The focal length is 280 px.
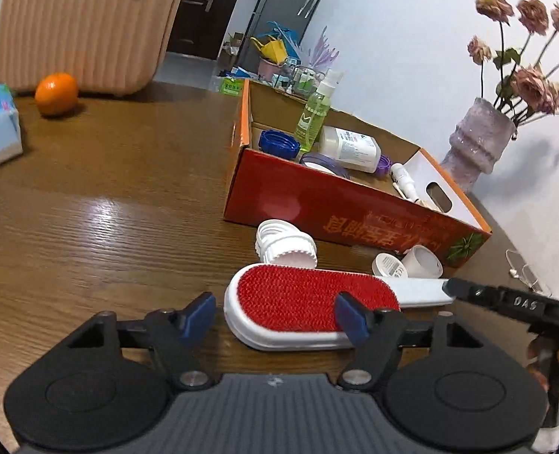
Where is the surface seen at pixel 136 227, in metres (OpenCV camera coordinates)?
(-0.110, 0.001, 0.195)

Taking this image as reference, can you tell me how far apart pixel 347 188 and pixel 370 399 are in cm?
18.4

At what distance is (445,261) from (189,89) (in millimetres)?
501

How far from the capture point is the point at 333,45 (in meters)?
1.776

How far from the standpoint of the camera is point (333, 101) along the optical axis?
1686 mm

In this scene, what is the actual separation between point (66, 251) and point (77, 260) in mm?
13

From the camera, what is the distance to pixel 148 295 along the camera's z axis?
16.1 centimetres

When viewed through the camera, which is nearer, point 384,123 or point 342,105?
point 384,123

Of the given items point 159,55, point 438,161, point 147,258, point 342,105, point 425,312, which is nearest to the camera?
point 147,258

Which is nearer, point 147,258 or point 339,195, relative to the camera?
point 147,258

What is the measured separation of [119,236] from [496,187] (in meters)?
0.898

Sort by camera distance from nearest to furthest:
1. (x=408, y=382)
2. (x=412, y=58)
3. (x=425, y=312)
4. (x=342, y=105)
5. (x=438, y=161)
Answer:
(x=408, y=382), (x=425, y=312), (x=438, y=161), (x=412, y=58), (x=342, y=105)

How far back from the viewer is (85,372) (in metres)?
0.049

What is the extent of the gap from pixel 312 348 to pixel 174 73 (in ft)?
11.589

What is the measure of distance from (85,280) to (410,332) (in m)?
0.184

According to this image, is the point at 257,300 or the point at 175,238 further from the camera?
the point at 175,238

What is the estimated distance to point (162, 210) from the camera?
8.59 inches

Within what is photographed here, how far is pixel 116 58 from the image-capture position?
0.285 meters

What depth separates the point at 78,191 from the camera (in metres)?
0.196

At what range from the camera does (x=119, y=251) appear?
0.175 m

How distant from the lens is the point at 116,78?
0.308m

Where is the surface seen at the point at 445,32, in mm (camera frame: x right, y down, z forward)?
(714, -829, 813)

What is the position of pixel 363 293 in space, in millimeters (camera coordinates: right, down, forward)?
(56, 45, 178)
